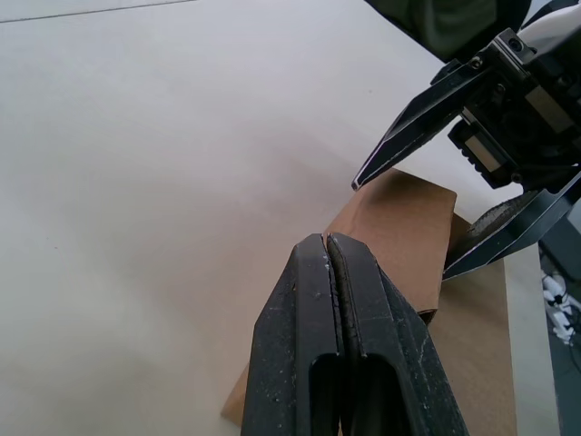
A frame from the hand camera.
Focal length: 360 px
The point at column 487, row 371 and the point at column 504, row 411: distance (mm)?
11
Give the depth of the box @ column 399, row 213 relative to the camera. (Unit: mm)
125
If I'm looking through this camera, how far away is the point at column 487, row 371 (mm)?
111
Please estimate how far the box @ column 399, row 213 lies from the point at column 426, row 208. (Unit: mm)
12
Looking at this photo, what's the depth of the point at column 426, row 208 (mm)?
129
